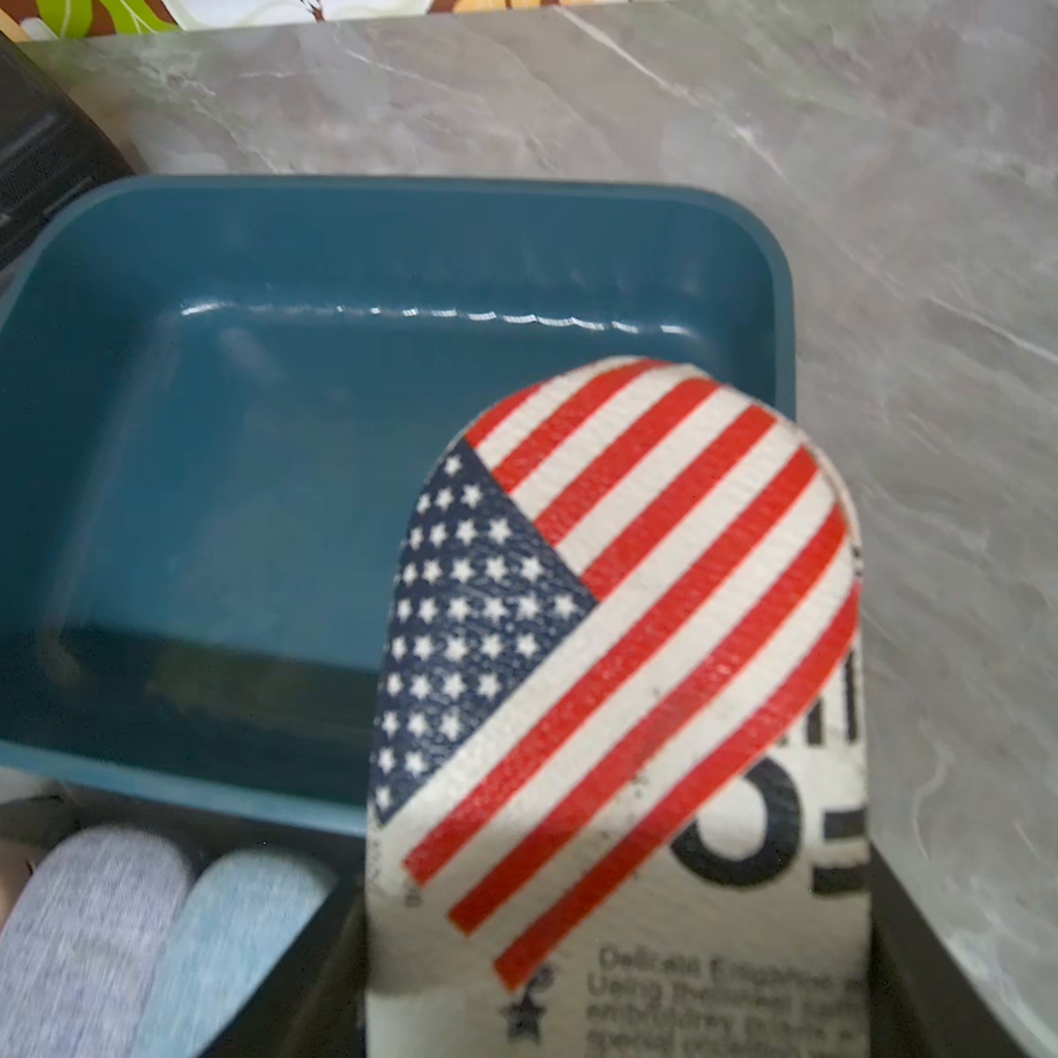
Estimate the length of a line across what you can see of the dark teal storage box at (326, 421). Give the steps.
True size: about 25.7 cm
Endpoints: (313, 826), (335, 179)
Size in the image = sqrt((335 - 313)^2 + (826 - 179)^2) = 647 px
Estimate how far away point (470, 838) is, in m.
0.065
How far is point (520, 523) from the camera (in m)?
0.071
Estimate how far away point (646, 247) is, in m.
0.273
